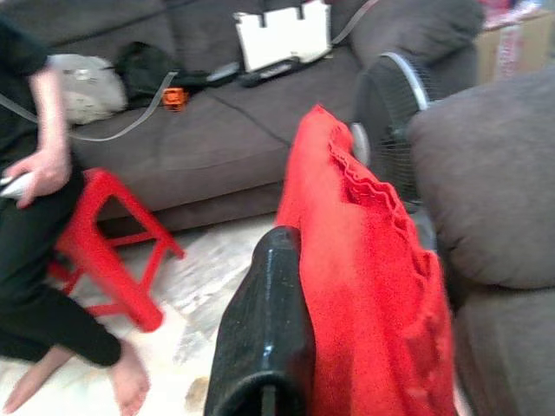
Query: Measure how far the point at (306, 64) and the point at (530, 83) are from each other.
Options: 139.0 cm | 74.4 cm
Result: 74.4 cm
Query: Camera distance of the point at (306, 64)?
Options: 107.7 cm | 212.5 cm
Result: 107.7 cm
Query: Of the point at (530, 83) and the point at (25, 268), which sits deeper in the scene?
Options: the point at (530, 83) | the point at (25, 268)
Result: the point at (25, 268)
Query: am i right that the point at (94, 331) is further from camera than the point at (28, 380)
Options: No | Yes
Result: No
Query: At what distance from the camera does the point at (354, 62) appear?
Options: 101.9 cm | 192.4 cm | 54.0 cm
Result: 101.9 cm
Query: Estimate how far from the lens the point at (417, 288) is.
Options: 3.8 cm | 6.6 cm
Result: 6.6 cm
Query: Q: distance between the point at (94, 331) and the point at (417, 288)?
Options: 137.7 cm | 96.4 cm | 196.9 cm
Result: 96.4 cm
